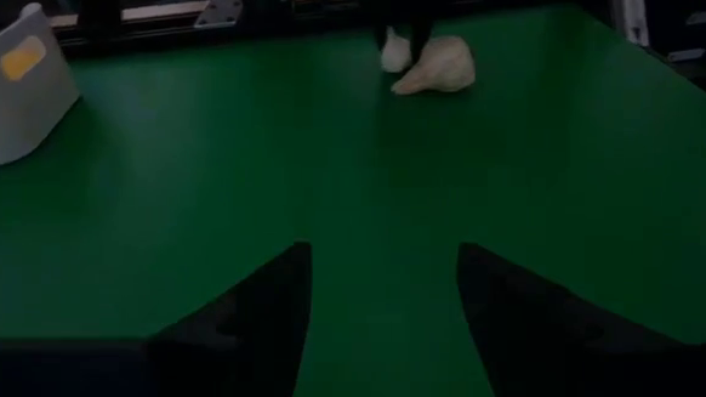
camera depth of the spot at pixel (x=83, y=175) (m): 0.30
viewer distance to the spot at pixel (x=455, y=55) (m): 0.31
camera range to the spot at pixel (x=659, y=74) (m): 0.33
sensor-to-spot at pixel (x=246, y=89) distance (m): 0.37
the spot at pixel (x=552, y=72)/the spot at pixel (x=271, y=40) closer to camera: spot at pixel (x=552, y=72)
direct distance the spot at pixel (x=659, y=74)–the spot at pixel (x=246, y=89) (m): 0.37
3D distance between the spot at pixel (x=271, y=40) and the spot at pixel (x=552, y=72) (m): 0.30
